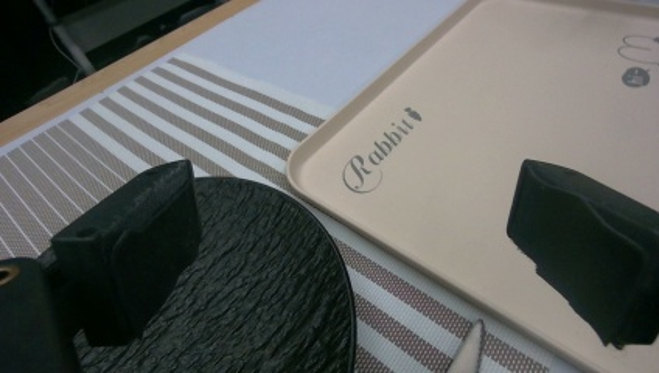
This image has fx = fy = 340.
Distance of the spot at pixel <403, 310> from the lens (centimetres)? I'd estimate 18.9 cm.
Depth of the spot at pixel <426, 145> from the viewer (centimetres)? About 26.6 cm.
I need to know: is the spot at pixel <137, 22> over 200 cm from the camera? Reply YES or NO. NO.
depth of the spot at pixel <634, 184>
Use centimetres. Somewhere near 22.2 cm.
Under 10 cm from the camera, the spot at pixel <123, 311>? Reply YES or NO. YES.
